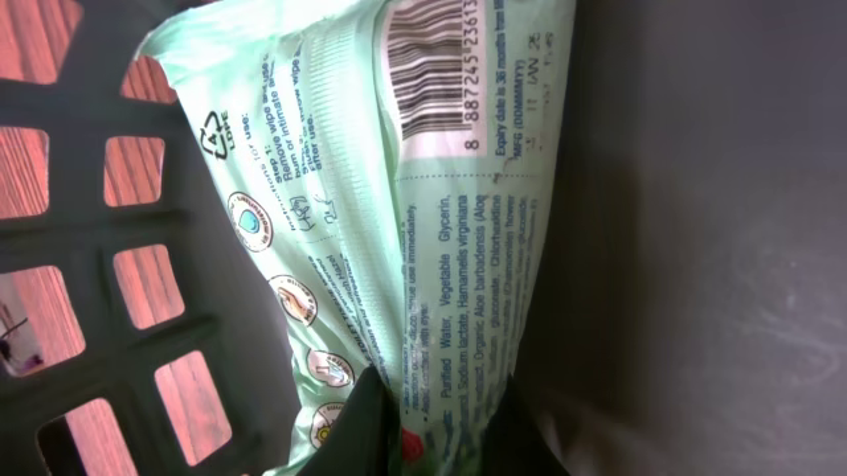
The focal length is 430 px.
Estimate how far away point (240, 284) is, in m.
0.115
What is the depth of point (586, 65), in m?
0.085
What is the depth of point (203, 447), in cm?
11.0
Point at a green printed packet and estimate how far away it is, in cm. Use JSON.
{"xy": [372, 106], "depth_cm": 6.9}
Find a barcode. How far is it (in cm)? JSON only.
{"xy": [425, 32], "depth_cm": 6.3}
